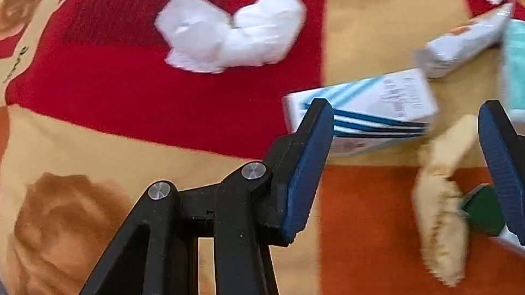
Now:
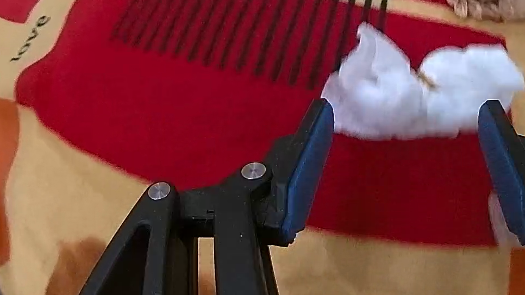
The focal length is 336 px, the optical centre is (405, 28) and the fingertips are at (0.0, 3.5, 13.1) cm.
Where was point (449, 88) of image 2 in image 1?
[245, 26]
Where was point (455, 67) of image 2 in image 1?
[253, 11]
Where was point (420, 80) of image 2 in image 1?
[228, 24]
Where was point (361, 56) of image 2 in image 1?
[173, 12]
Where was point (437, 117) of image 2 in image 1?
[234, 46]
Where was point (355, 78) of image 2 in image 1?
[172, 28]
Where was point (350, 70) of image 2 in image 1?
[168, 23]
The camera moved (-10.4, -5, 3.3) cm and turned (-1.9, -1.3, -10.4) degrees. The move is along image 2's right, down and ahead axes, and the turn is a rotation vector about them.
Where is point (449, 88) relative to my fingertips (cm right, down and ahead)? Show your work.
Match in image 1: (245, 26)
Lens distortion: too large to triangulate
Depth ≈ 14.3 cm
Right of the camera = (x - centre x) · depth / focal length = (449 - 405) · 14.3 / 336 = 1.9 cm
Down from the camera = (y - centre y) · depth / focal length = (88 - 28) · 14.3 / 336 = 2.6 cm
From the fingertips = (right, down, depth) - fingertips = (1.9, 2.6, 14.3) - (0.0, 3.5, 13.1) = (1.9, -0.9, 1.2) cm
Is that point where the fingertips would close? maybe
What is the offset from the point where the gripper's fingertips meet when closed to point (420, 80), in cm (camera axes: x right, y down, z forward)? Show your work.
Match in image 1: (228, 24)
Lens distortion: too large to triangulate
Depth ≈ 14.8 cm
Right of the camera = (x - centre x) · depth / focal length = (420 - 405) · 14.8 / 336 = 0.7 cm
Down from the camera = (y - centre y) · depth / focal length = (80 - 28) · 14.8 / 336 = 2.3 cm
From the fingertips = (right, down, depth) - fingertips = (0.7, 2.3, 14.8) - (0.0, 3.5, 13.1) = (0.7, -1.2, 1.7) cm
Is that point where the fingertips would close? no
